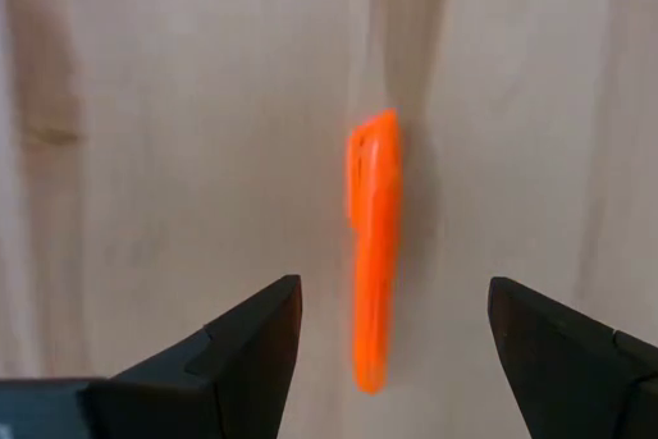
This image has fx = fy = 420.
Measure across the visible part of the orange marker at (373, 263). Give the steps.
Physical size ~ 9.1 cm
Opposite edges: (373, 115), (373, 393)
Apparent size = 393 - 115 = 278 px
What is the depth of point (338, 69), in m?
0.125
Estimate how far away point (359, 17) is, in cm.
12.3
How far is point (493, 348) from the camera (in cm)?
15.4
